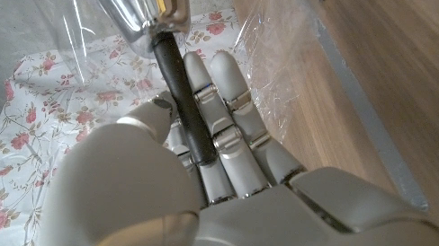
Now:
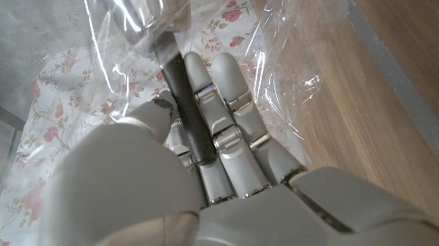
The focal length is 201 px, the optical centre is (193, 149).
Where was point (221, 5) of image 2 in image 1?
[206, 18]
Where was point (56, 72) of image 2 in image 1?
[33, 74]
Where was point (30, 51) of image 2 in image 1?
[8, 51]
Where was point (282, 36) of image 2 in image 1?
[262, 52]
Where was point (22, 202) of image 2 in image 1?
out of view
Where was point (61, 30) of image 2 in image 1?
[42, 32]
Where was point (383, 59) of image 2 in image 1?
[351, 86]
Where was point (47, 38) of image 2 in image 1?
[26, 38]
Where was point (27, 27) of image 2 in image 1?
[5, 26]
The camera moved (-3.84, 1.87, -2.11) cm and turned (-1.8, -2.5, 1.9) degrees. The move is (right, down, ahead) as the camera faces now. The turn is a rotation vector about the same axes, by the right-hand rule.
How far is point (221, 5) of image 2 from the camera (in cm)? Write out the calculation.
In image 1: (206, 18)
Lens distortion: small, but non-square pixels can throw off triangulation
Depth ≈ 74.7 cm
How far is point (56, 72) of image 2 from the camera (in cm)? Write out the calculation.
In image 1: (33, 74)
Lens distortion: small, but non-square pixels can throw off triangulation
Depth ≈ 82.0 cm
